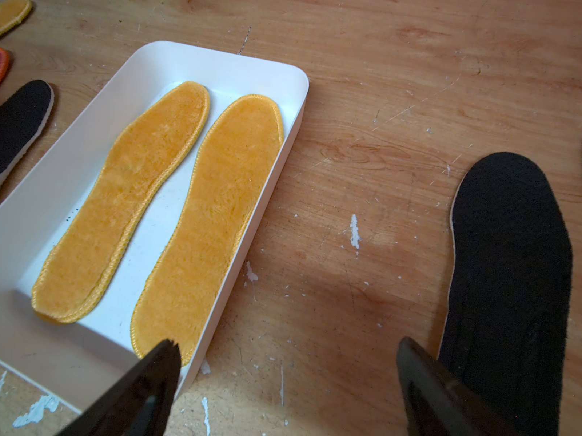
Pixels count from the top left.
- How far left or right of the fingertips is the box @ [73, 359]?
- 14.6 centimetres left
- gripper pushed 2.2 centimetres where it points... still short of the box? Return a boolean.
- true
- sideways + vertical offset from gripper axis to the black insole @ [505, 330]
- 14.5 centimetres right, 5.0 centimetres down
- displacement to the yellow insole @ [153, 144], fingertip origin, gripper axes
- 13.0 centimetres left, 3.7 centimetres up, 17.6 centimetres forward
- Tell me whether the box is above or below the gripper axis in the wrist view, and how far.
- 7.1 centimetres down
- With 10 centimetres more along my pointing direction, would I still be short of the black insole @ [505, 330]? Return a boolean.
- false
